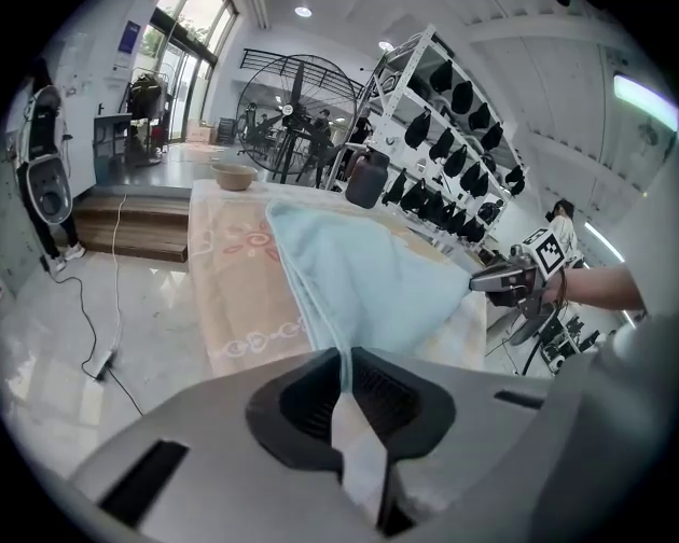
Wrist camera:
What is the distance between the camera and point (455,176)? I need it in metres. Answer: approximately 1.007 meters
Straight-line distance, point (402,400) to point (249,252)? I need it in metres. Answer: approximately 0.231 meters
Point (259,344) is how far from point (413,320)? I need it in metres. Answer: approximately 0.167 meters
Which would the camera see as farther away: point (420,190) or point (249,252)? Answer: point (420,190)
